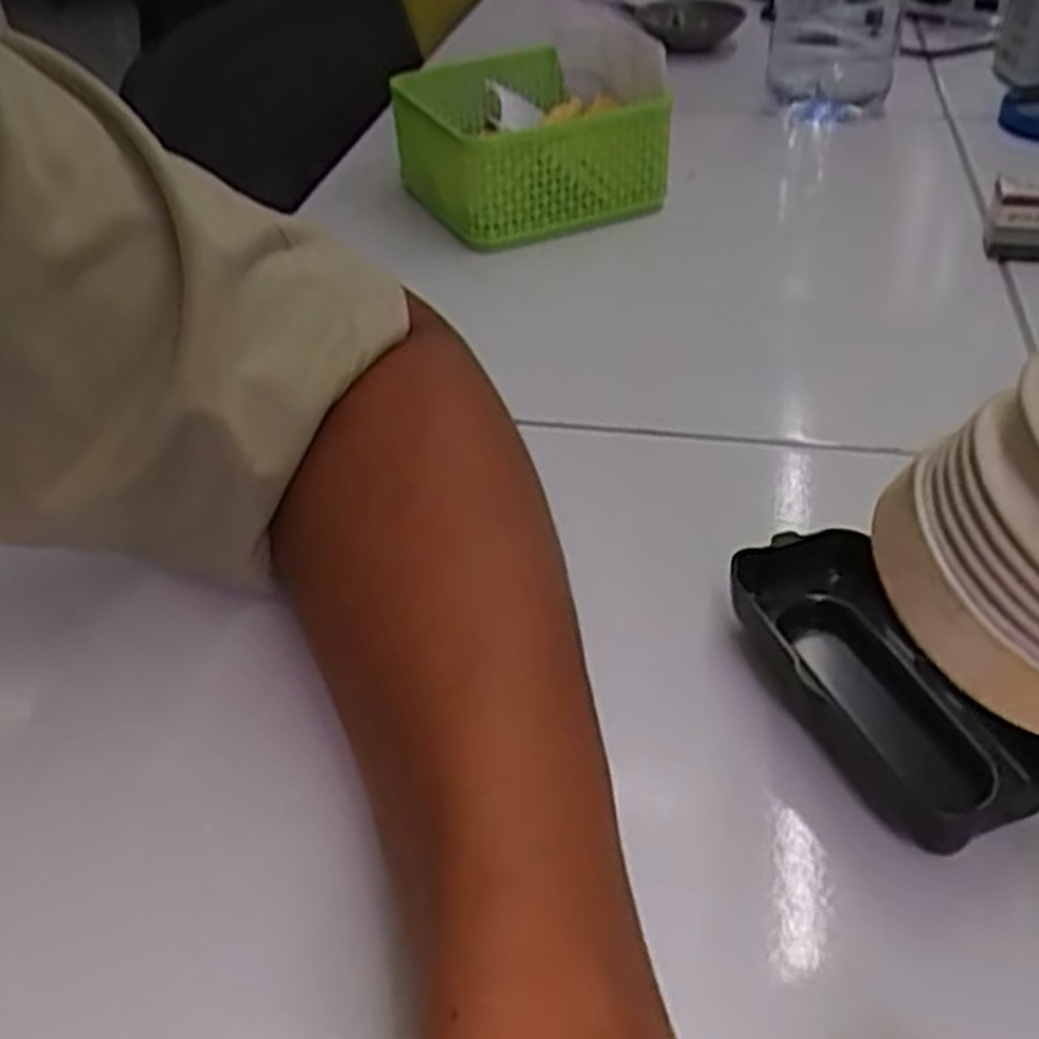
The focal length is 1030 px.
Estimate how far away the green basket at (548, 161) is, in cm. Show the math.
Edges: (396, 146), (668, 146)
Physical size: about 16.0 cm
Size in the image = 668 - 396 = 272 px
Distance = focal length * physical size / size in the image = 1030 * 16.0 / 272 = 60.6 cm
